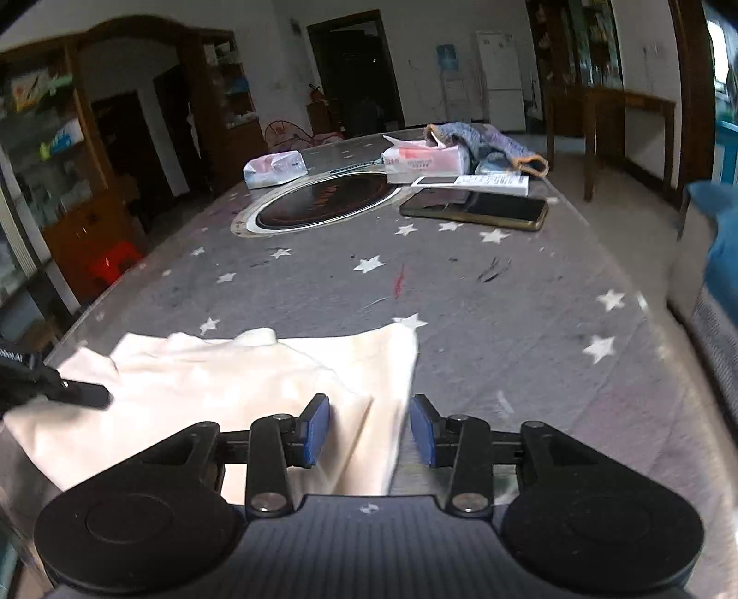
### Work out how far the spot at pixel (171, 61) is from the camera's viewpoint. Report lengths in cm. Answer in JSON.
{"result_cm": 305.7}

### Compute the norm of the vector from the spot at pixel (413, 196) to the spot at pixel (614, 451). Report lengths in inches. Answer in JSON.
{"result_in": 14.1}

